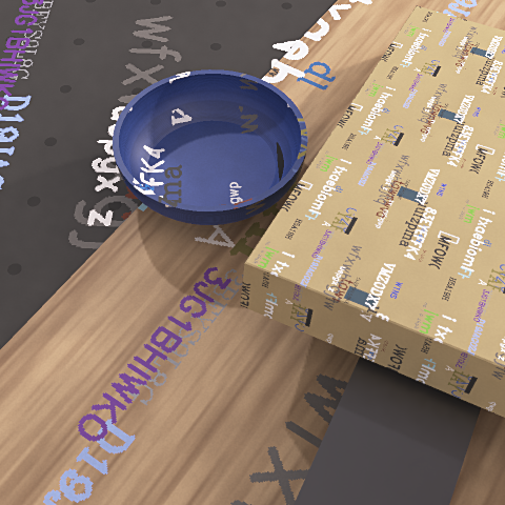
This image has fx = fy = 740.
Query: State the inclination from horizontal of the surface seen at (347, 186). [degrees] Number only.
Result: 8
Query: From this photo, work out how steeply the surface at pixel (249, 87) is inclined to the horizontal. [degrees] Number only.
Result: 84
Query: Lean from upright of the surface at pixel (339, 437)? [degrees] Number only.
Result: 90
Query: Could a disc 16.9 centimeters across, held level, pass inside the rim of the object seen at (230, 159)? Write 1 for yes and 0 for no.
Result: 0
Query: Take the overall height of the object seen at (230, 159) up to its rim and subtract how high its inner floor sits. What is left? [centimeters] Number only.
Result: 2.1
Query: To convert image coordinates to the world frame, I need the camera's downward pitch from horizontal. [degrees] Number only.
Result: 55
